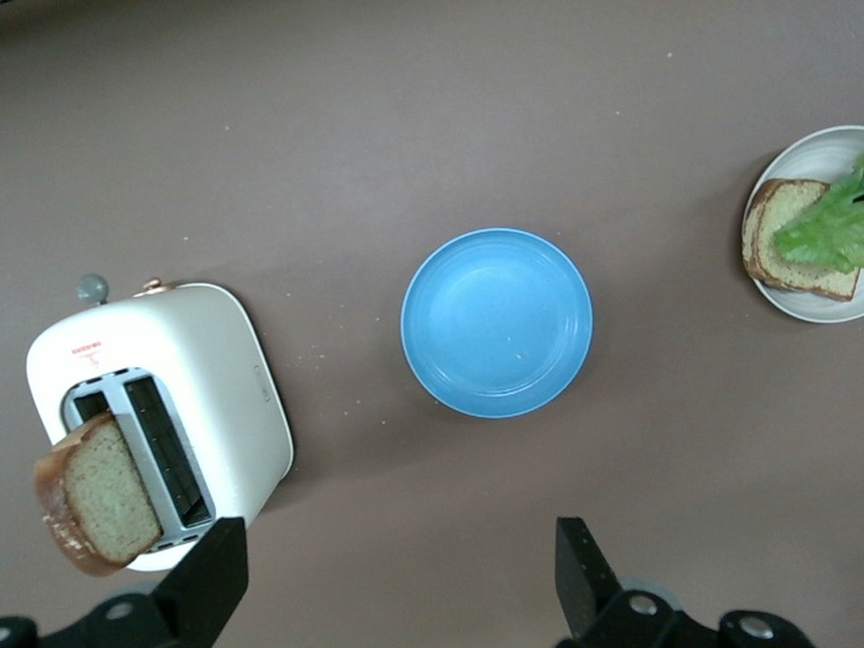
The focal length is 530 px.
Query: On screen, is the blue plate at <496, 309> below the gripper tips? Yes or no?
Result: No.
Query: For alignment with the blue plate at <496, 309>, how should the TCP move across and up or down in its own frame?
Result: Go 7.3 cm to the right and 4.9 cm up.
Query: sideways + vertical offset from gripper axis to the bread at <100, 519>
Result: The sideways and vertical offset from the gripper's axis to the bread at <100, 519> is 23.0 cm to the left and 9.1 cm down.
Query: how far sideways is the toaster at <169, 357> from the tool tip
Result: Something like 19.6 cm to the left.
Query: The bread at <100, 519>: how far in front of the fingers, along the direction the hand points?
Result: 19.8 cm more.
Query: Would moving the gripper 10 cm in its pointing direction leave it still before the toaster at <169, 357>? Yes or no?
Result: Yes.
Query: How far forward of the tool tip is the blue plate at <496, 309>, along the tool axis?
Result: 39.9 cm in the pointing direction.
